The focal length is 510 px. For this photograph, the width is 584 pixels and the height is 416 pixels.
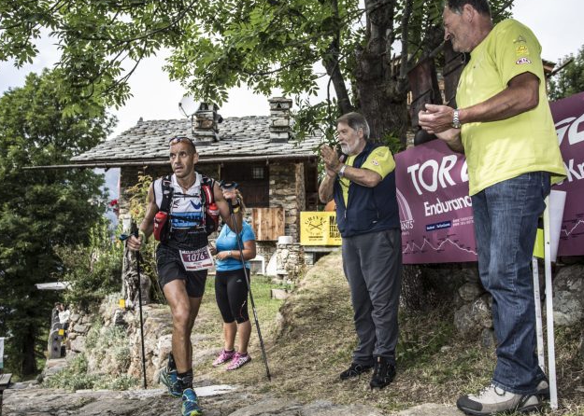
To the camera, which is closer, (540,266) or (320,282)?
(540,266)

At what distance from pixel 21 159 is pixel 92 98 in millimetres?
20216

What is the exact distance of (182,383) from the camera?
12.1 ft

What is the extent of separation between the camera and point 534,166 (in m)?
2.55

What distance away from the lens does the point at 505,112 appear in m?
2.55

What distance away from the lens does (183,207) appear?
13.3 feet

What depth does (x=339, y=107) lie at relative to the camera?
5952 mm

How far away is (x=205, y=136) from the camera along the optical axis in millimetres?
19894

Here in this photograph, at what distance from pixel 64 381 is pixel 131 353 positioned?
178cm

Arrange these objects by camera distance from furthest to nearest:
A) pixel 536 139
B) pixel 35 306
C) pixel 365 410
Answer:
1. pixel 35 306
2. pixel 365 410
3. pixel 536 139

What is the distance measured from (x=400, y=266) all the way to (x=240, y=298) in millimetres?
2518

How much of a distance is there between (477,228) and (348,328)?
3123 millimetres

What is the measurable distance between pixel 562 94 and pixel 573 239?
85.4 ft

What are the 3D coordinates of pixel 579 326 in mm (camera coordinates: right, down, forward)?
(1923, 796, 3447)

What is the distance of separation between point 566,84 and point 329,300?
83.8ft

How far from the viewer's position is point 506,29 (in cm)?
272

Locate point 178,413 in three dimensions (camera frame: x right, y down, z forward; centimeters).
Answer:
(-87, 158, 393)

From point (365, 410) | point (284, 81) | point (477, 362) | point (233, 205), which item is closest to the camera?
point (365, 410)

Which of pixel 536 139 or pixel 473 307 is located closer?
pixel 536 139

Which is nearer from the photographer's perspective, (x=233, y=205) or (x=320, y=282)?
(x=233, y=205)

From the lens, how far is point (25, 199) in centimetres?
2298

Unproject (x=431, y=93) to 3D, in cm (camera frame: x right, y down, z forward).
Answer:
(134, -110, 493)

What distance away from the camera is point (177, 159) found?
13.3 feet
